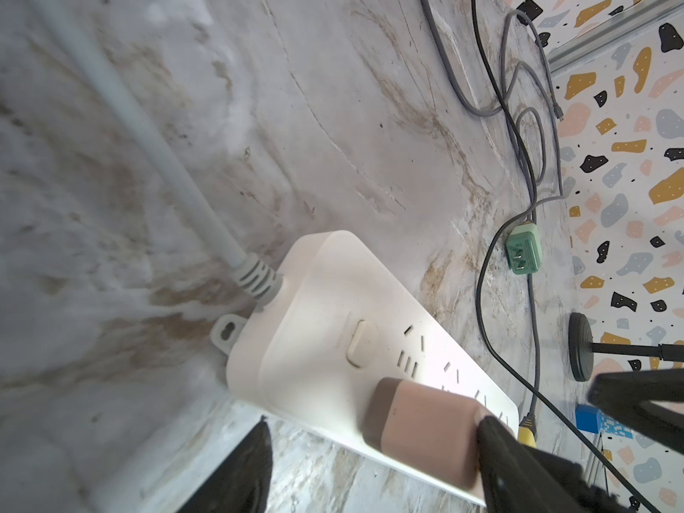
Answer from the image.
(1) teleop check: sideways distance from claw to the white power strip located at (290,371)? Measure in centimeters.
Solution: 3 cm to the left.
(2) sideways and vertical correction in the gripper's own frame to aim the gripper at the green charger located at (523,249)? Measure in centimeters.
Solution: 16 cm to the right and 3 cm down.
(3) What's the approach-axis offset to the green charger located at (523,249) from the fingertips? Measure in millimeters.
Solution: Around 219 mm.
